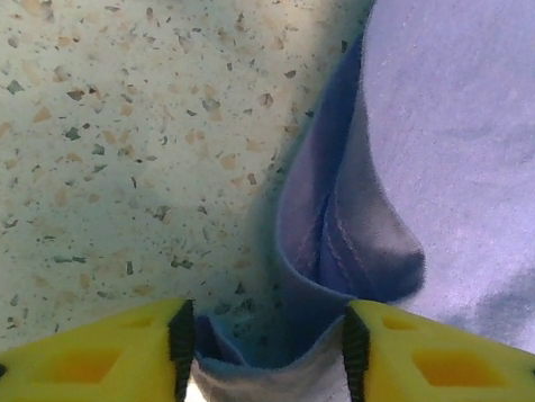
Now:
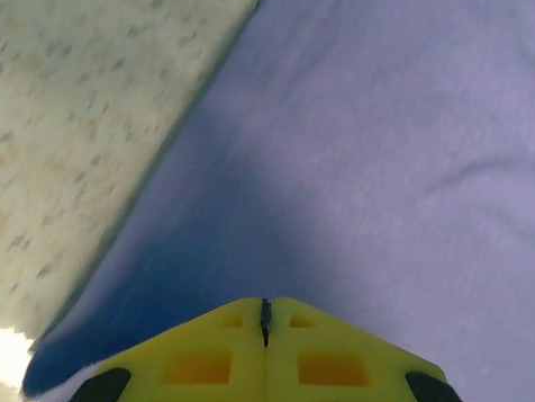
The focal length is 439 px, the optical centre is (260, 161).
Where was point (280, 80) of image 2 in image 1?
out of view
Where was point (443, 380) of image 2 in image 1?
on the gripper
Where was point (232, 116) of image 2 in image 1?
out of view
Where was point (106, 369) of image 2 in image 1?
on the gripper
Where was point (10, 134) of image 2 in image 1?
out of view
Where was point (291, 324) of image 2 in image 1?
on the gripper
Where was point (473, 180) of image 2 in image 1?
out of view
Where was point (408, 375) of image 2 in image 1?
on the gripper
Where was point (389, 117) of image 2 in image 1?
out of view
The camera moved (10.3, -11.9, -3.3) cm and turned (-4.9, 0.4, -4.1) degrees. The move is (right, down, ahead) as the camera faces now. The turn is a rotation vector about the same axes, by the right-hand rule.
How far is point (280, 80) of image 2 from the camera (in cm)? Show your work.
In image 1: out of view, so can't triangulate
Depth ≈ 15.9 cm
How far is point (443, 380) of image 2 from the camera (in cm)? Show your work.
In image 1: it moves with the camera, so can't triangulate
Depth ≈ 6.1 cm
